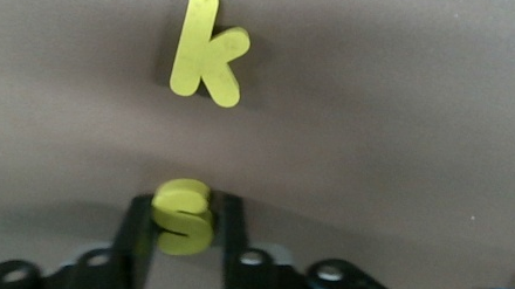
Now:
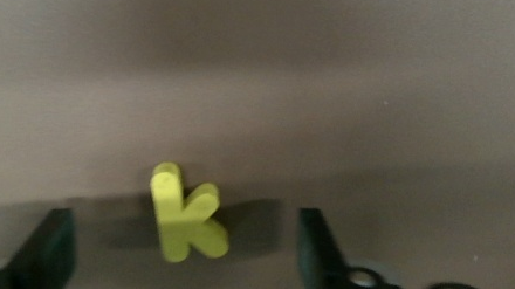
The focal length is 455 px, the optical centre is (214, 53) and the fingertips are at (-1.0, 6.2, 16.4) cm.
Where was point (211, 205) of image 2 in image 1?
[240, 47]
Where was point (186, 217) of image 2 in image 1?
[212, 49]
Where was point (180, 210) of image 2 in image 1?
[207, 41]
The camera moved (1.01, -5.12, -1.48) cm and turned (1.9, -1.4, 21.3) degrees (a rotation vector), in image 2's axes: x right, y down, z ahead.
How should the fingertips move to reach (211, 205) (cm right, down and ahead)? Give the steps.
Same point in image 1: (240, 47)
Lens distortion: small
Corrected for the turn = (240, 47) rotated by (-1.9, 1.4, -21.3) degrees = (250, 51)
Disparity in y = 51 - 205 = -154 px
Pixels from centre = 51 - 53 = -2 px
Depth = (focal length * move down - pixels from centre * move ahead) / disparity = (455 * (-5.12) - (-2) * (-1.48)) / (-154) = (-2329.6 - 2.96) / (-154) = -2332.56 / (-154) = 15.1 cm
Right of the camera = (x - centre x) * depth / focal length = (211 - 214) * 15.1 / 455 = -0.1 cm
Down from the camera = (y - centre y) * depth / focal length = (205 - 53) * 15.1 / 455 = 5.0 cm
Offset = (right, down, depth) - fingertips = (-0.1, 5.0, 15.1) - (-1.0, 6.2, 16.4) = (0.9, -1.2, -1.3) cm
Between the fingers? maybe
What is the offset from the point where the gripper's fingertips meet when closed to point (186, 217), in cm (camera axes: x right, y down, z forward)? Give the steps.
Same point in image 1: (212, 49)
Lens distortion: small
Corrected for the turn = (212, 49) rotated by (-1.9, 1.4, -21.3) degrees = (224, 63)
Disparity in y = 63 - 217 = -154 px
Pixels from centre = 63 - 53 = 10 px
Depth = (focal length * move down - pixels from centre * move ahead) / disparity = (455 * (-5.12) - 10 * (-1.48)) / (-154) = (-2329.6 - (-14.8)) / (-154) = -2314.8 / (-154) = 15.0 cm
Right of the camera = (x - centre x) * depth / focal length = (186 - 214) * 15.0 / 455 = -0.9 cm
Down from the camera = (y - centre y) * depth / focal length = (217 - 53) * 15.0 / 455 = 5.4 cm
Offset = (right, down, depth) - fingertips = (-0.9, 5.4, 15.0) - (-1.0, 6.2, 16.4) = (0.1, -0.8, -1.4) cm
Between the fingers? yes
